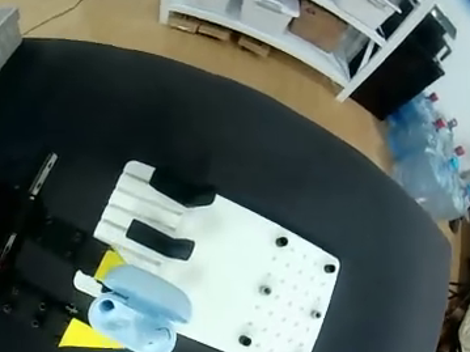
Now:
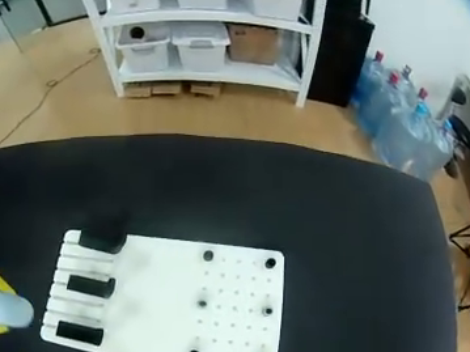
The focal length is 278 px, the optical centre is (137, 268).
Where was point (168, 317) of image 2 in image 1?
[228, 295]
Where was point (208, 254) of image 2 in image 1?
[282, 240]
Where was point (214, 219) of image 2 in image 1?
[291, 204]
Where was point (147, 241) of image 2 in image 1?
[228, 205]
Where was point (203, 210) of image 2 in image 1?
[283, 190]
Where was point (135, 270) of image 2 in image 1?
[205, 232]
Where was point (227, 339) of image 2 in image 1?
[275, 331]
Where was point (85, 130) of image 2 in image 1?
[116, 45]
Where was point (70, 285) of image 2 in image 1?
[130, 232]
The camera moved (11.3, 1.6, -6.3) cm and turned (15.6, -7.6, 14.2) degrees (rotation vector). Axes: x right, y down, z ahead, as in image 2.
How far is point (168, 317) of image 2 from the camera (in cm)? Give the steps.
Match in image 1: (228, 295)
Lens distortion: small
Without the rotation = (228, 295) rotated by (-15.6, 7.6, -14.2) degrees = (292, 347)
Shift in x = 292 − 168 = 124 px
Pixels from centre = 292 − 137 = 155 px
Depth = (focal length × move right − pixels from centre × move ahead) ÷ shift = (278 × 11.3 − 155 × (-6.3)) ÷ 124 = (3141.4 − (-976.5)) ÷ 124 = 4117.9 ÷ 124 = 33.2 cm
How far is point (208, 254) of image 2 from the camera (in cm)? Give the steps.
Match in image 1: (282, 240)
Lens distortion: too large to triangulate
Estimated depth ≈ 32.3 cm
